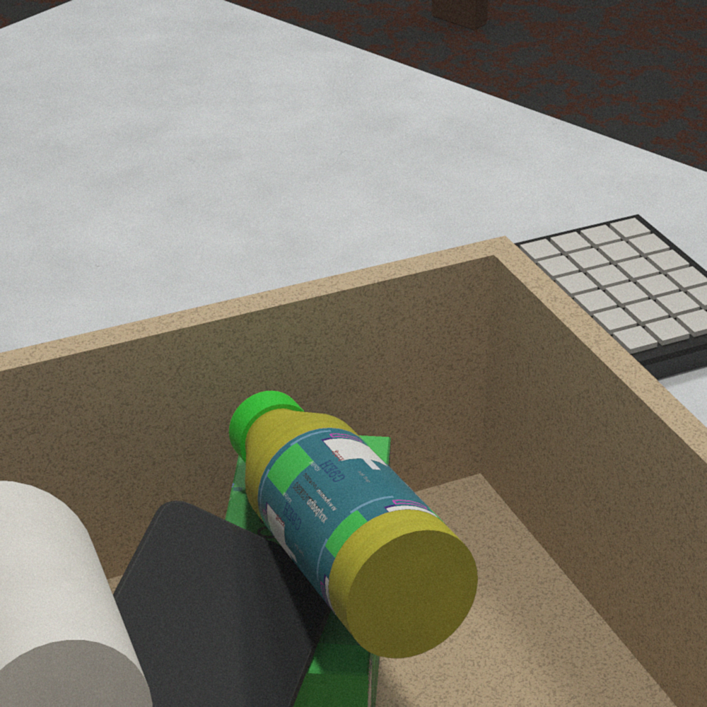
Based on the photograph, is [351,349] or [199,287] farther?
[199,287]

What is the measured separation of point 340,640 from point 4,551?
0.410ft

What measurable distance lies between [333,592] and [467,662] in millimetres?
157

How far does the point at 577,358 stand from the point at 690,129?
2588 millimetres

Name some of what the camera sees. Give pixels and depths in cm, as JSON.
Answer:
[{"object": "bottle", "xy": [353, 527], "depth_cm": 57.3}]

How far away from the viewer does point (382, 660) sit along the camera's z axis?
2.338 ft

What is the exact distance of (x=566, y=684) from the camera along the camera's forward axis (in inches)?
27.66

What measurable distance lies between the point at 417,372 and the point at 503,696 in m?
0.147

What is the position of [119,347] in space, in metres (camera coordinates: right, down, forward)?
(-0.092, -0.002, 0.692)

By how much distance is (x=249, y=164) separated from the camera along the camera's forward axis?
1.070m

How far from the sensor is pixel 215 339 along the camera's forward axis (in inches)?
27.95

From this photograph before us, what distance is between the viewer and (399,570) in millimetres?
565

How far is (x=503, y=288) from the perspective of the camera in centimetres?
74.8

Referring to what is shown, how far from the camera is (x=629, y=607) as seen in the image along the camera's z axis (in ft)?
2.329

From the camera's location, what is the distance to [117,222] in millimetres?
1010

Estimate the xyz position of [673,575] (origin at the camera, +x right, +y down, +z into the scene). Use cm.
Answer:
(12.1, 8.4, 67.1)

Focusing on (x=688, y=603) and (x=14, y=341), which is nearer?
(x=688, y=603)

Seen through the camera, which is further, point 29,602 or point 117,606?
point 117,606
